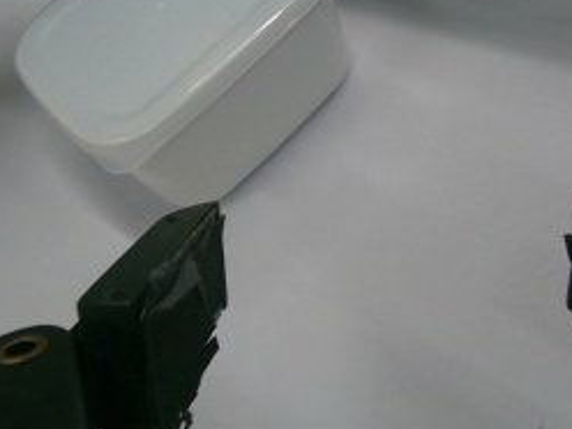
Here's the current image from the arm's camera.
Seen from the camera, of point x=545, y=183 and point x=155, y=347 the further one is point x=545, y=183.
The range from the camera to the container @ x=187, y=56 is 19.6 cm.
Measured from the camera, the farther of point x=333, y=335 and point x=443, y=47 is point x=443, y=47.
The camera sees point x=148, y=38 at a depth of 20.8 cm.
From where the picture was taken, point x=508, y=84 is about 21.2 cm away.
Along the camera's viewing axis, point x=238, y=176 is 23.3 cm out.
